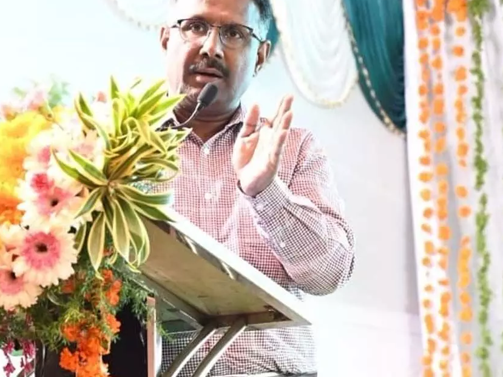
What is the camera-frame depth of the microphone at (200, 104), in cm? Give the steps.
Edge pixels: (215, 84), (174, 129)
Physical span parallel to the image plane ≈ 7.5 cm
Apparent span = √((215 - 174)² + (129 - 84)²) = 61 px
Focal length ≈ 2750 px
Distance from the camera = focal length × physical span / apparent span = 2750 × 7.5 / 61 = 338.1 cm
